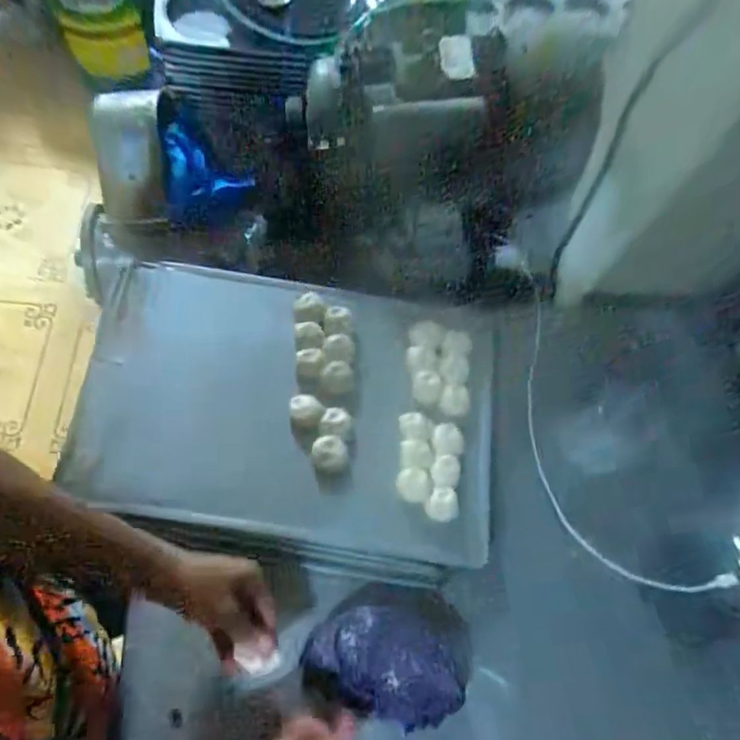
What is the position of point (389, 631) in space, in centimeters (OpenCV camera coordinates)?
(2.0, 26.5, 49.2)

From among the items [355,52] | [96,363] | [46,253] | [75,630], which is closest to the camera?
[75,630]

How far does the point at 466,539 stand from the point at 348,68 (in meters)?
0.597

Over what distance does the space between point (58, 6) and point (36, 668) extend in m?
2.165

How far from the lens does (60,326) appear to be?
4.941 feet

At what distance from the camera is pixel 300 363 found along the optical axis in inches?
24.80

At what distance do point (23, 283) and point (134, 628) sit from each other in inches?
58.67

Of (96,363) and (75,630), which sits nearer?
(75,630)

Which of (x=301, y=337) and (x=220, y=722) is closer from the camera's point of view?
(x=220, y=722)

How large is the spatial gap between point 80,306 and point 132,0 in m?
0.857

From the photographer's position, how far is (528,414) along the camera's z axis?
2.155 feet

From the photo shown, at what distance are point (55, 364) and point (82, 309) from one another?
0.202m

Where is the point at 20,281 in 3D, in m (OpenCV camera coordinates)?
(-1.123, -0.278, 1.596)

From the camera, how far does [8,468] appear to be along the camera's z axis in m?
0.364

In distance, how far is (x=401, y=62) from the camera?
0.705 metres

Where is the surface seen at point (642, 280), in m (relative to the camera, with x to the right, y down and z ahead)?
(0.384, -0.118, 0.808)

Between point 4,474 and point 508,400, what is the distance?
1.790 ft

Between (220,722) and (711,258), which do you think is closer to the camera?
(220,722)

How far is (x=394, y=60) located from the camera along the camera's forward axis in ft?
2.294

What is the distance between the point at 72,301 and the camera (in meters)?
1.552

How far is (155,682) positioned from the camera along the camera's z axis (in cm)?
48.6

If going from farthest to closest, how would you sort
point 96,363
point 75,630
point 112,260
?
1. point 112,260
2. point 96,363
3. point 75,630

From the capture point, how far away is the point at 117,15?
63.17 inches
